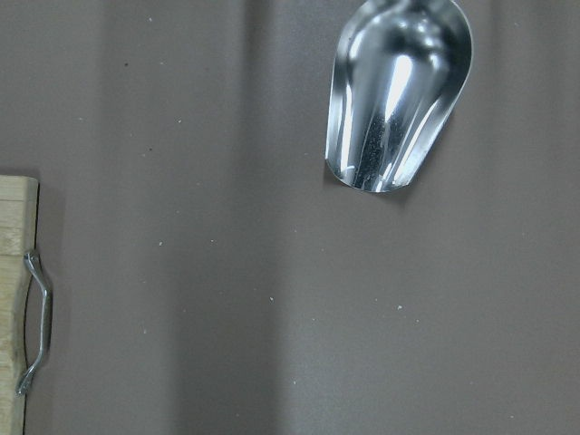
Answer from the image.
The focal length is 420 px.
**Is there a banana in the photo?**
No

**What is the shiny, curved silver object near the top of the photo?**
A metal scoop

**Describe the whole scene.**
A shiny metal scoop lies near the top of a plain brownish-grey surface dotted with small specks. At the left edge, part of a light wooden object with a bent metal piece attached is visible.

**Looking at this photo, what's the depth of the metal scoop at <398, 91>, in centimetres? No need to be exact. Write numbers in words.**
thirty-two centimetres

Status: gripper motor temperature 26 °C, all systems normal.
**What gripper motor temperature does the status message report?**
26 °C

